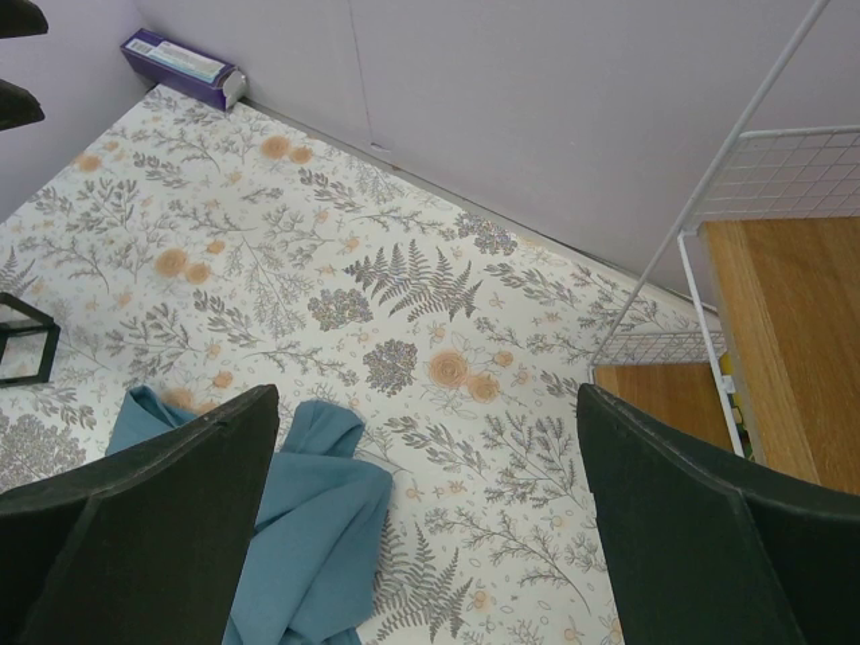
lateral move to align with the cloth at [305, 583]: left by 97 mm
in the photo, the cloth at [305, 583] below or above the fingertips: below
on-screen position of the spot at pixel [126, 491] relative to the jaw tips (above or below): below
